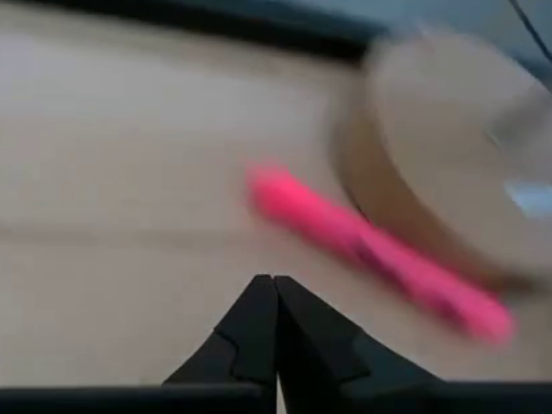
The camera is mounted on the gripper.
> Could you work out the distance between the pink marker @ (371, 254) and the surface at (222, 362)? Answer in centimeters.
13cm.
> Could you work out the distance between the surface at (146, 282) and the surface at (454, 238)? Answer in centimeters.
12cm.
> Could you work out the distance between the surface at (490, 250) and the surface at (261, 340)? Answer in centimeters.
14cm.
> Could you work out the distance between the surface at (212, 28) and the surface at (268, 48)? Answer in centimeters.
3cm.
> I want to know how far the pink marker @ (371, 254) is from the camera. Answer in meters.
0.18m.
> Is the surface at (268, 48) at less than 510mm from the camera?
Yes.
